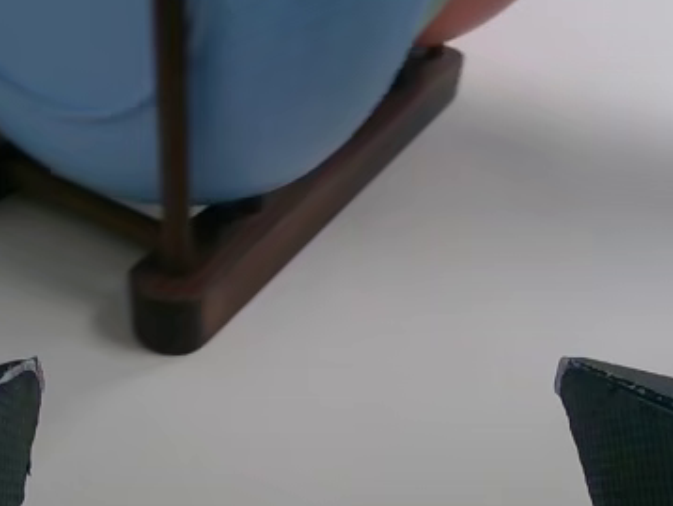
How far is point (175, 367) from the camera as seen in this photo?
0.645ft

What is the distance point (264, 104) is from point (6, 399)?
0.367 ft

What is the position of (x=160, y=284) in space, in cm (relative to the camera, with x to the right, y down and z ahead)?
(-4.8, 0.9, 19.8)

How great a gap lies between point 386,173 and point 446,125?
51 millimetres

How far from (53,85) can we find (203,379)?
9.1 cm

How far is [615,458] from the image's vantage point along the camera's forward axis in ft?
0.301

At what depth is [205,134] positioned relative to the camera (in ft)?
0.608

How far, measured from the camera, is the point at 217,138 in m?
0.187

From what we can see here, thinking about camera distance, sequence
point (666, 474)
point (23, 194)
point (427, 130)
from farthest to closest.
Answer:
1. point (427, 130)
2. point (23, 194)
3. point (666, 474)

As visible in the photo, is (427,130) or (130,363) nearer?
(130,363)

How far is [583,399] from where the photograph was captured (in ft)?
0.327

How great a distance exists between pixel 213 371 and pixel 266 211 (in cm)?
5.9

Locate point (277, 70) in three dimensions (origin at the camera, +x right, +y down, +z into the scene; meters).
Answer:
(-0.014, -0.041, 0.174)

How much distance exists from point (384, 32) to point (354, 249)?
8.6cm

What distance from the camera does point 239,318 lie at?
217 mm

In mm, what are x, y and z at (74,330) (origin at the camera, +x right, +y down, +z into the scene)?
(-74, 22, 202)

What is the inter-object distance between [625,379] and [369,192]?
0.194m

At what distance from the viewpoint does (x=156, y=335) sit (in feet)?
0.650

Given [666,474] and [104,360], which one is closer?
[666,474]

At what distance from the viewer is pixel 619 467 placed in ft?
0.297

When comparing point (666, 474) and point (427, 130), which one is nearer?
point (666, 474)

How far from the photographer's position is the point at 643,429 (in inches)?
3.37

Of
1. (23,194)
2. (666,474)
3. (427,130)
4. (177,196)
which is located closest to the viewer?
(666,474)
